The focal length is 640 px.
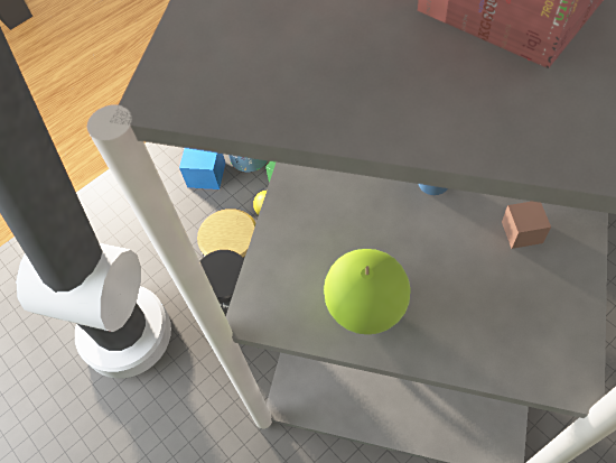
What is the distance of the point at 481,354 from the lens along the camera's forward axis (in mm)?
504

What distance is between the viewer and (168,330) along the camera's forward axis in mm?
822

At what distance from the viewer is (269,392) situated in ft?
2.544

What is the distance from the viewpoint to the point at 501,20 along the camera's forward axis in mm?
287

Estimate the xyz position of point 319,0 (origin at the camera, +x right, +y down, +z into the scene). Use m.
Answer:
(0.006, -0.118, 0.325)

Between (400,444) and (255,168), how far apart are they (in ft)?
1.450

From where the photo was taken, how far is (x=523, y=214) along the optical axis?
0.534 meters

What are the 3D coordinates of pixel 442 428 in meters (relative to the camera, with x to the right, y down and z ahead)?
(0.156, 0.229, 0.741)

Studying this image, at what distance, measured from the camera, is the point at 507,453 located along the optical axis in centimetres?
72.3

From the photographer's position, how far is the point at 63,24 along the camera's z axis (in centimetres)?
230.8

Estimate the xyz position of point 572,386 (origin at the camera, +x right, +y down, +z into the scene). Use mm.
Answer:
(200, 117, 487)

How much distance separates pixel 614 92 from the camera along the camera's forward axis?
281mm

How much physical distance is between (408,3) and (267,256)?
0.956ft

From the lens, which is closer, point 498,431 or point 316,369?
point 498,431

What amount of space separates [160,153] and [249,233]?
23.4 centimetres

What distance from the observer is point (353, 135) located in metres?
0.279

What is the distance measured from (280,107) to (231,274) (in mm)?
466

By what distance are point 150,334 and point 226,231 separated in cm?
17.2

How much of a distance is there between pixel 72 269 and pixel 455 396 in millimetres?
458
